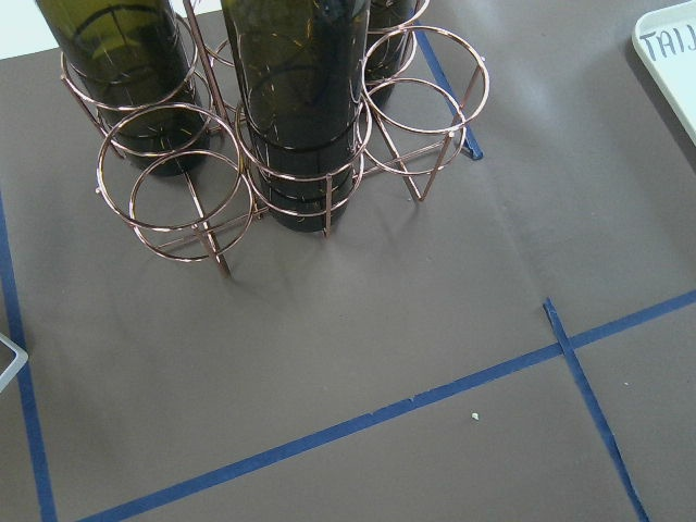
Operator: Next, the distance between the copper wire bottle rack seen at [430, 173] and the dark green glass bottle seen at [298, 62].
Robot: ~0.217 metres.
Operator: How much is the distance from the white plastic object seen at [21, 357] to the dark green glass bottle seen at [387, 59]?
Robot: ~0.361 metres.
